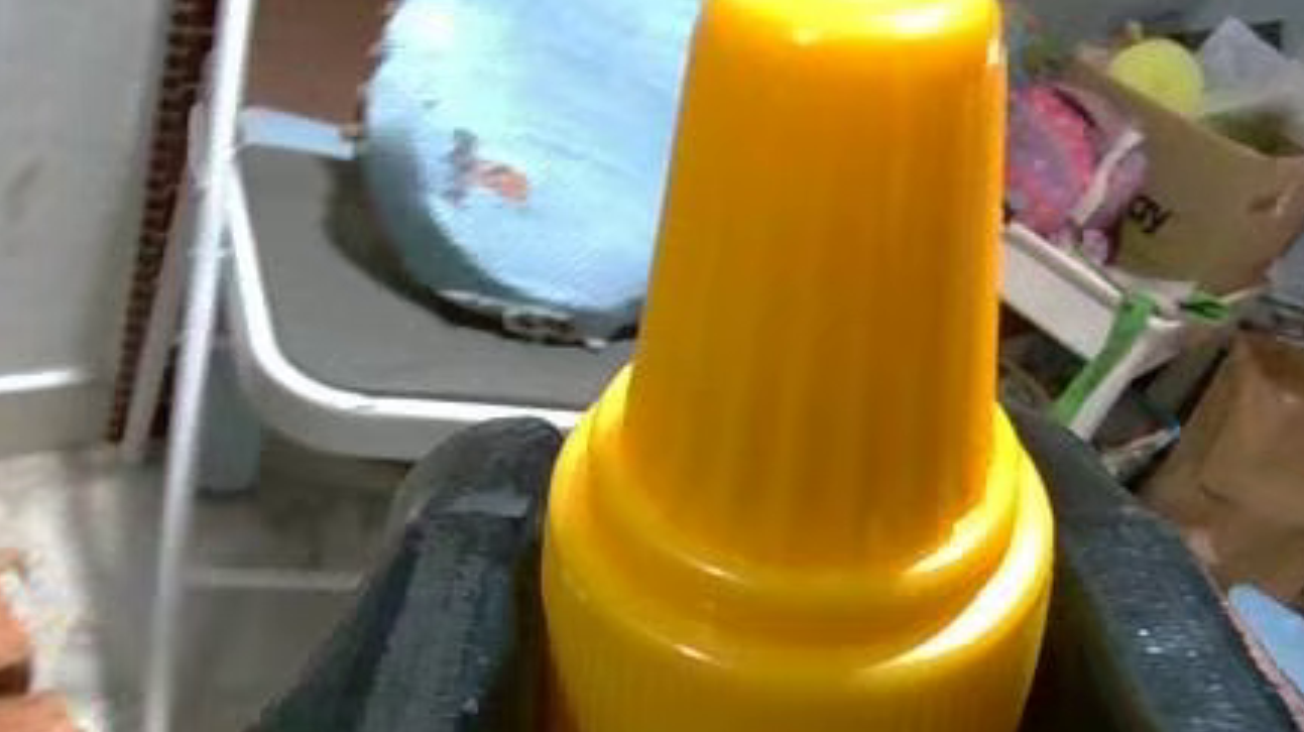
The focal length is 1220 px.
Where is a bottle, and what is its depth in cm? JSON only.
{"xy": [782, 437], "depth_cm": 6.0}
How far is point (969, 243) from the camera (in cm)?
6.1
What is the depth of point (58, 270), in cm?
109.8
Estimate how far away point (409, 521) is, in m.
0.07
